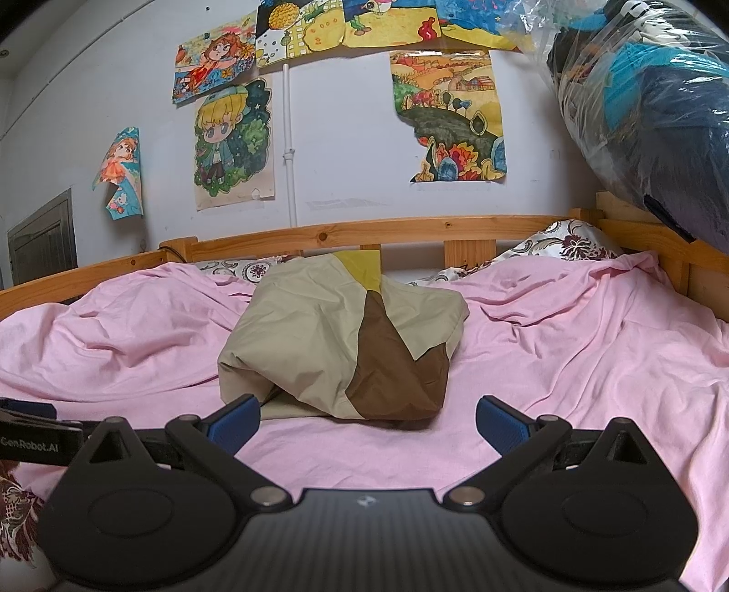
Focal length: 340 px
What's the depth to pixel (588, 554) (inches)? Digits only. 1.3
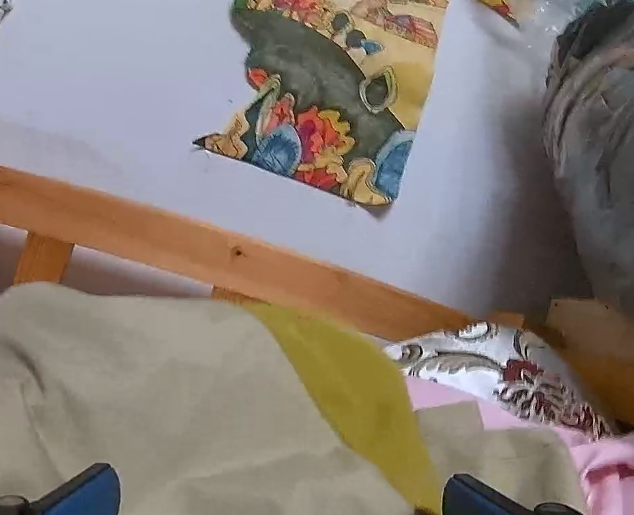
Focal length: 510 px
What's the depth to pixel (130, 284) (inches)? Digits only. 18.5
